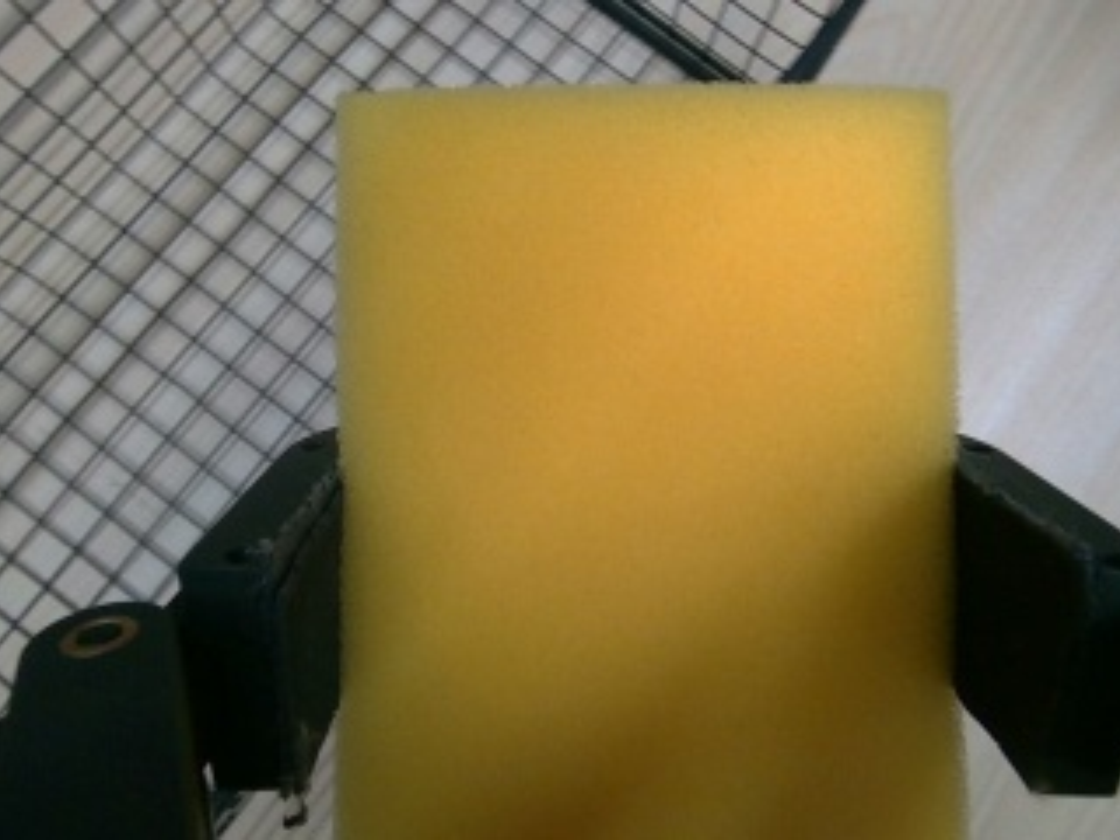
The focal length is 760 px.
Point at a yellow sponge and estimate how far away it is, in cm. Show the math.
Location: (645, 285)
Opposite edges: (344, 463), (950, 463)
Size in the image = 950 − 344 = 606 px
True size ≈ 6.5 cm
Depth = focal length × true size / size in the image = 760 × 6.5 / 606 = 8.2 cm
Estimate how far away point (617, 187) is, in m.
0.07
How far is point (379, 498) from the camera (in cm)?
7.9
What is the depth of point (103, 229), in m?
0.22
